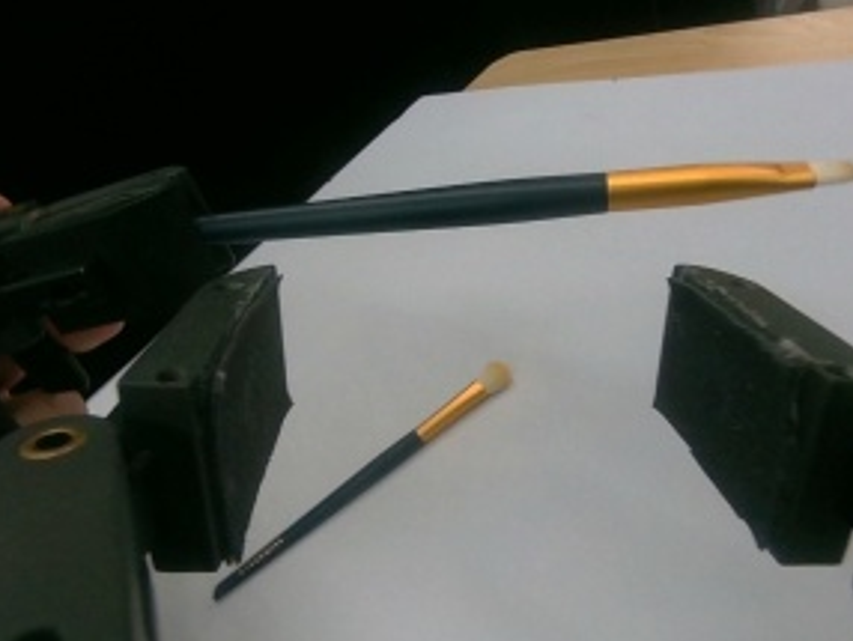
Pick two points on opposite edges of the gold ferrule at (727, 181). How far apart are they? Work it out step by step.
Real span ≈ 3.6 cm
Opposite edges: (610, 192), (813, 174)
Span in pixels = √((813 - 610)² + (192 - 174)²) = 204 px
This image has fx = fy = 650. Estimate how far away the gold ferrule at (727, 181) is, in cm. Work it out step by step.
Depth = focal length × real span / span in pixels = 650 × 3.6 / 204 = 11.5 cm
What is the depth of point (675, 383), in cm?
10.3
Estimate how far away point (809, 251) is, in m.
0.256
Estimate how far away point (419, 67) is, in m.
1.363
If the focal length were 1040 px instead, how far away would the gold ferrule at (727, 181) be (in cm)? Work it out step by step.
Depth = focal length × real span / span in pixels = 1040 × 3.6 / 204 = 18.4 cm
